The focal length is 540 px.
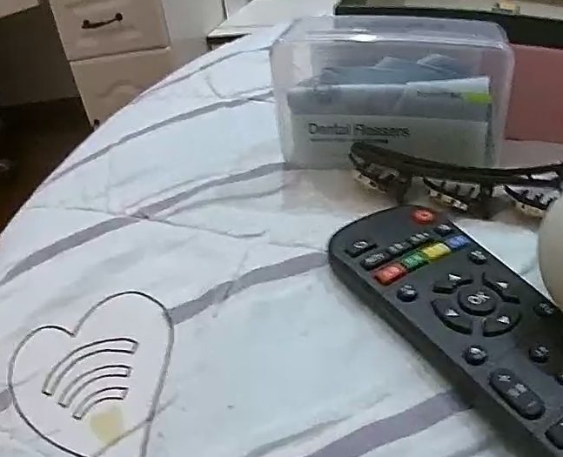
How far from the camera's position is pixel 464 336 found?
5.31 inches

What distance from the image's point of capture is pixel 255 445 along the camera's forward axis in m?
0.132

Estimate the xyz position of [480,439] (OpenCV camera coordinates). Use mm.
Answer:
(49, 53, 121)

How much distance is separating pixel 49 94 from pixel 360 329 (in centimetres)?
222.4

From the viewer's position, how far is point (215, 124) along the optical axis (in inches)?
10.31

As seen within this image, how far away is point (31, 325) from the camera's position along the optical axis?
18.2 centimetres

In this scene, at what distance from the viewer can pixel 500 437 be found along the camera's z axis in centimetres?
12.0

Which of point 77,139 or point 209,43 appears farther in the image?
point 77,139

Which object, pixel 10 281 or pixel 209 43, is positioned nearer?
pixel 10 281

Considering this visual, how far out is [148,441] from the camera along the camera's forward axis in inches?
5.47

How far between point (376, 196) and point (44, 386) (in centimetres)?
13.7

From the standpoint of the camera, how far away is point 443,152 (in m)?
0.198

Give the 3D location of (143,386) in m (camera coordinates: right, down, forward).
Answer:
(-0.043, 0.045, 0.154)

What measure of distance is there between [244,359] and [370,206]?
0.251 ft

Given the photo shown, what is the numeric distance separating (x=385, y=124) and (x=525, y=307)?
9.2cm

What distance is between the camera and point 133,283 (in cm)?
18.7

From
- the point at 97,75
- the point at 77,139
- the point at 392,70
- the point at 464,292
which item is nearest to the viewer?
the point at 464,292

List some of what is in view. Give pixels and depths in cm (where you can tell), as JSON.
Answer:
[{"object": "black remote", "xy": [506, 358], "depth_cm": 12.7}, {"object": "clear floss box", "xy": [389, 100]}]
